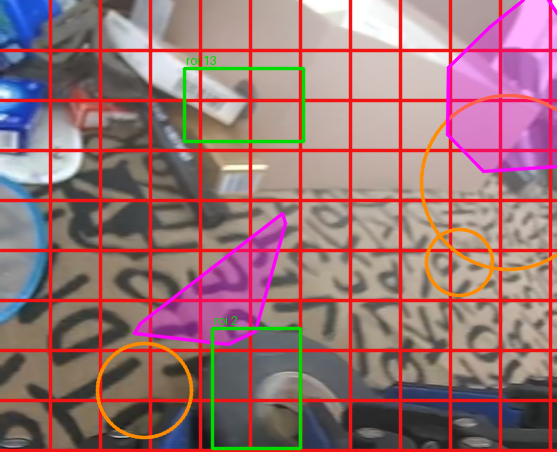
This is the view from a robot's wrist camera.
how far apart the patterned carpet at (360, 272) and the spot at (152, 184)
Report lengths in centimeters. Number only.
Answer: 12.7
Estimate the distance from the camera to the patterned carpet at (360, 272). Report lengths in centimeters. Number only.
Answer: 27.7
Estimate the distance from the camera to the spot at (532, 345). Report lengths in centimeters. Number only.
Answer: 30.0
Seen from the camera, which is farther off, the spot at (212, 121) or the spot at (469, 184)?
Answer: spot at (469, 184)
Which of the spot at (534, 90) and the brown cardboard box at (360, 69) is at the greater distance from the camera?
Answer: spot at (534, 90)
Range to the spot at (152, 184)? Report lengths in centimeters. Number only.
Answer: 26.2
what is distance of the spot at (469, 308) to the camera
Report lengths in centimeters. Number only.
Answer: 30.0
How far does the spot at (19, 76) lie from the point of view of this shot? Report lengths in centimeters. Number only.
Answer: 28.3
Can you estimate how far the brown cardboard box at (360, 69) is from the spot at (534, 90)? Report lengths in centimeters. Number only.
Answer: 43.6
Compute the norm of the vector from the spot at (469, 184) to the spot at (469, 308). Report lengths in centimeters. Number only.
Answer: 19.4
